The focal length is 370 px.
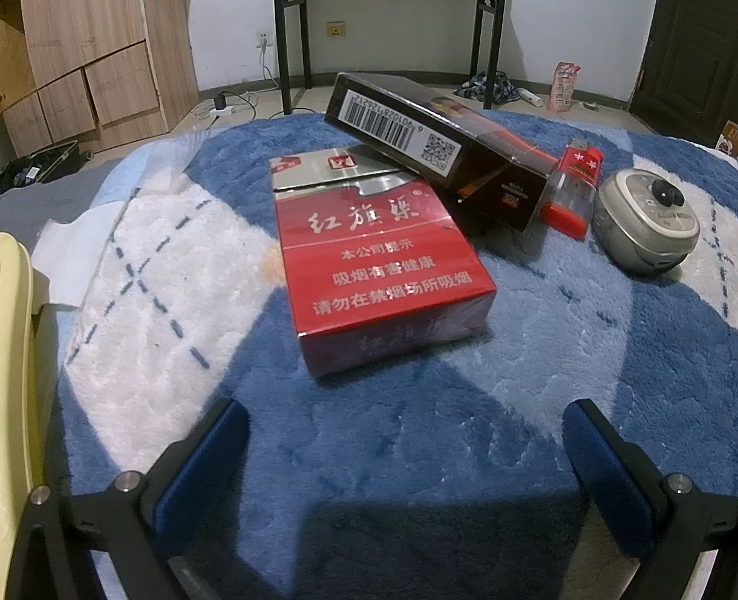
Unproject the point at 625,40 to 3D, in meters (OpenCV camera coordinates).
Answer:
(1.297, -1.365, 1.221)

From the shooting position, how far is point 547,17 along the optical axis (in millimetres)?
1237

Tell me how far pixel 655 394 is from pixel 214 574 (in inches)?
6.04

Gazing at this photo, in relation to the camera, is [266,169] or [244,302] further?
[266,169]

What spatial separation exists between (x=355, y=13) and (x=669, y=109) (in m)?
1.629

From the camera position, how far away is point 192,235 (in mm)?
153

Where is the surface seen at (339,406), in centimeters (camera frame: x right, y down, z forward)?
(-0.9, 3.2, 10.7)

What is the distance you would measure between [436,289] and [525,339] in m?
0.040

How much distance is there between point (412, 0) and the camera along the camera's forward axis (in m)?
1.271

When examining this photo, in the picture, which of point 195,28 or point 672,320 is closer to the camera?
point 672,320

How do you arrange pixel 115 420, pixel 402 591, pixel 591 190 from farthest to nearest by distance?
pixel 591 190 → pixel 115 420 → pixel 402 591

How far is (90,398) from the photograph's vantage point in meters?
0.109

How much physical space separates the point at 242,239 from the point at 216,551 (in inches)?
4.63

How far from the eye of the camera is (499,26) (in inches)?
40.19

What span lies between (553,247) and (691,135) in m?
1.928

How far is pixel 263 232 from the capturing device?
0.151m

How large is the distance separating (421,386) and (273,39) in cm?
188.2

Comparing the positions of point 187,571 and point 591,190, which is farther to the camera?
point 591,190

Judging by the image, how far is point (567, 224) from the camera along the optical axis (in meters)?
0.142

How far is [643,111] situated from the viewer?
1.430 metres

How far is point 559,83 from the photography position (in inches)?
52.67

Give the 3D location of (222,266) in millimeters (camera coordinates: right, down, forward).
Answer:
(-59, -13, 141)

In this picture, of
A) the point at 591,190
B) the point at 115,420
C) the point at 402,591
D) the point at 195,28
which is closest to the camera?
the point at 402,591
